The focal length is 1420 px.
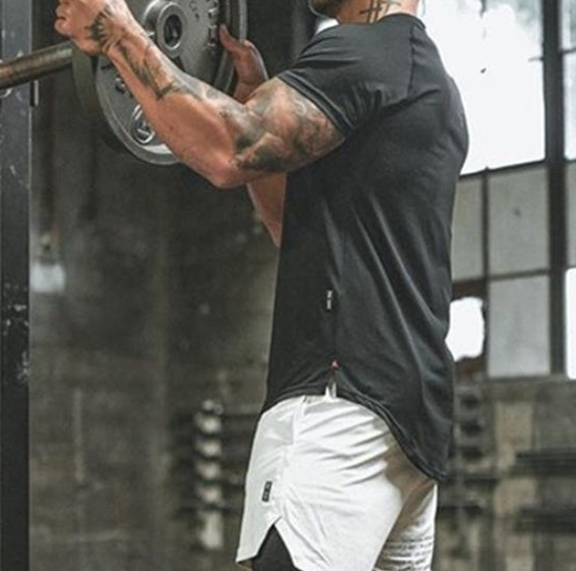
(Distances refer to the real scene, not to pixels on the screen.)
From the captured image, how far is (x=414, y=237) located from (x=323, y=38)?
24 cm

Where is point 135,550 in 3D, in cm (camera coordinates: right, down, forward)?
(-74, 129, 687)

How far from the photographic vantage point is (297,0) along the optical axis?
665 cm

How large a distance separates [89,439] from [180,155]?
5321 millimetres

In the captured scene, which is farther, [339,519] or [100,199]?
[100,199]

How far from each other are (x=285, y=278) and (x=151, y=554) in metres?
5.60

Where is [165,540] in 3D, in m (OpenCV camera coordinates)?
(-0.61, 1.26, 6.99)

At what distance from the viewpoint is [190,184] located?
7.10 m

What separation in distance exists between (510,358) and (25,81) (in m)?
4.06

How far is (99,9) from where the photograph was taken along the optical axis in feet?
5.13

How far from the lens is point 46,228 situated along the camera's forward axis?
6.53 meters

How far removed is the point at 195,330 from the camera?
6.96 m

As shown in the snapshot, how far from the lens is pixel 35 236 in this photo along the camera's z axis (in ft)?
21.4

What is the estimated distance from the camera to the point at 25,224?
6.94 feet

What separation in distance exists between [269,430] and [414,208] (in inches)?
11.3

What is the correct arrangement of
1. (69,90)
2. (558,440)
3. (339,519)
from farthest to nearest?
(69,90) > (558,440) > (339,519)

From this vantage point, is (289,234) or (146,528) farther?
(146,528)

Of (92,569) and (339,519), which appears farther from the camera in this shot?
(92,569)

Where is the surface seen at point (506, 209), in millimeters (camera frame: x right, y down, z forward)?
(904, -315, 5917)

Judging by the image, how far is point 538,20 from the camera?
19.4ft

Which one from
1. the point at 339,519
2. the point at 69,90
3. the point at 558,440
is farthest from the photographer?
the point at 69,90

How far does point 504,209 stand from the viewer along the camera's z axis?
5925mm

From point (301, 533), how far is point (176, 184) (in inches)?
229
